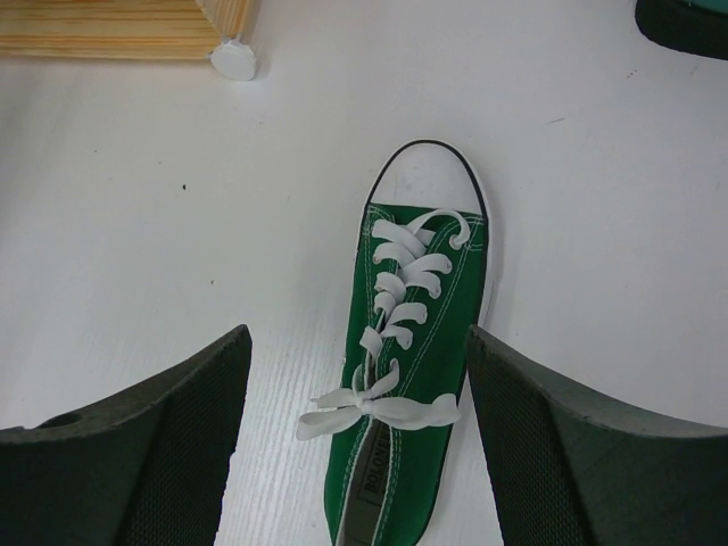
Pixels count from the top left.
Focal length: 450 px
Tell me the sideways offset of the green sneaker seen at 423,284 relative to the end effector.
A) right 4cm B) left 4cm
A)
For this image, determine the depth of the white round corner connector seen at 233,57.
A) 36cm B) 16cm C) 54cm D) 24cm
A)
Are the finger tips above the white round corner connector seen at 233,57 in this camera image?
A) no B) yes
A)
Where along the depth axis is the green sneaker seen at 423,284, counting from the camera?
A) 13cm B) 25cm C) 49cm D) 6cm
B)
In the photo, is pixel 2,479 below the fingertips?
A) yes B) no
A)
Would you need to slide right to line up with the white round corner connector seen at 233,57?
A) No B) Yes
A)
